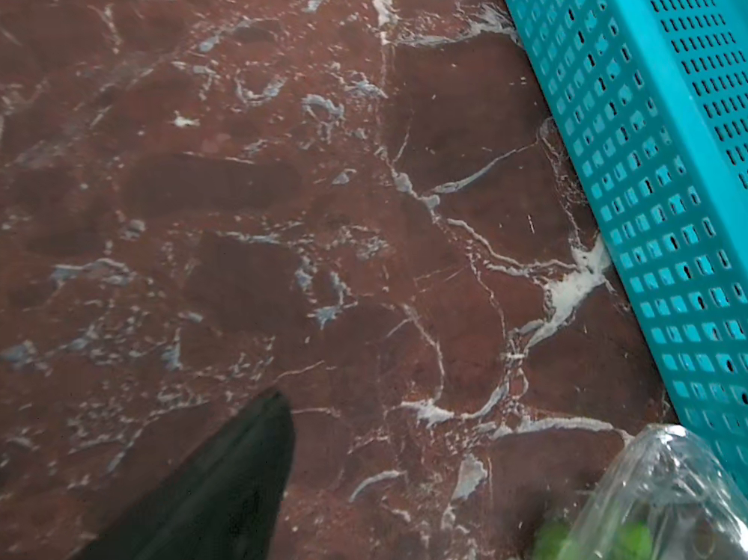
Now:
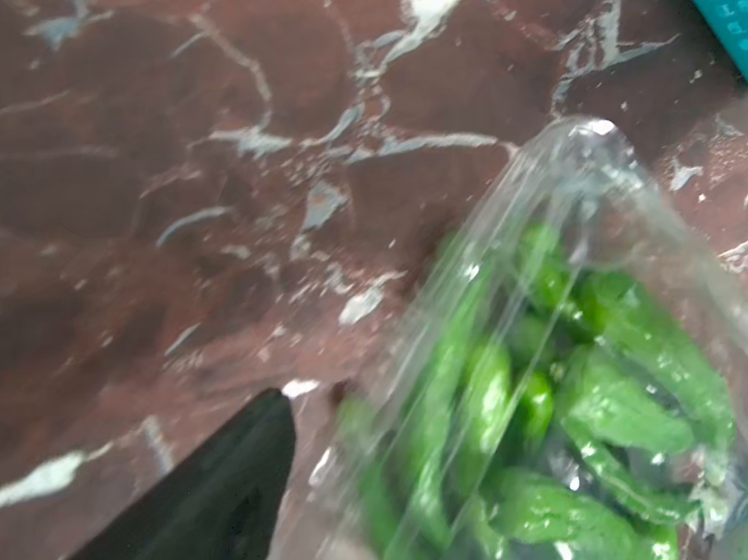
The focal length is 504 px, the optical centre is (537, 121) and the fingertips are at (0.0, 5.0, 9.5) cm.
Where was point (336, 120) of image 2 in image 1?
[488, 397]
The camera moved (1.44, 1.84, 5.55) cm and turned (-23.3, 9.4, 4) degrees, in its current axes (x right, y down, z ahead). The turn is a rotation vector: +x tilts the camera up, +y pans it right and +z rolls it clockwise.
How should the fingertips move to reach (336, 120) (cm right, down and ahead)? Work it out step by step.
Match in image 1: (488, 397)
Lens distortion: small
With the camera's turn undone = (488, 397) rotated by (23.3, -9.4, -4) degrees = (424, 177)
Parallax in x = 424 - 336 = 88 px
Pixels from centre = 424 - 537 = -113 px
Depth = (focal length × move right - pixels from centre × move ahead) / parallax = (504 × 1.44 - (-113) × 5.55) / 88 = (725.76 - (-627.15)) / 88 = 1352.91 / 88 = 15.4 cm
Right of the camera = (x - centre x) × depth / focal length = (336 - 537) × 15.4 / 504 = -6.1 cm
Down from the camera = (y - centre y) × depth / focal length = (120 - 121) × 15.4 / 504 = 0.0 cm
Offset = (right, down, depth) - fingertips = (-6.1, 0.0, 15.4) - (0.0, 5.0, 9.5) = (-6.1, -5.0, 5.9) cm
Between the fingers? no
